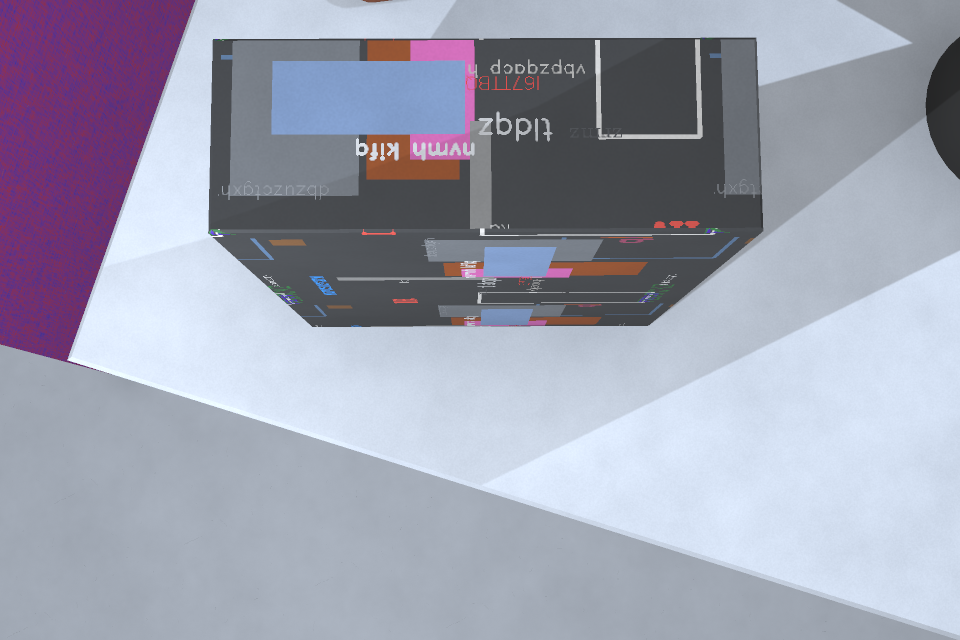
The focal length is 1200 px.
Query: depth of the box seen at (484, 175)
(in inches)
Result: about 12.7 inches
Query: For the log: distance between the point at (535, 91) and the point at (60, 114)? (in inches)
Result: about 29.2 inches
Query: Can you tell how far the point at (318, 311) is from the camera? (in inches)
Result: about 18.8 inches
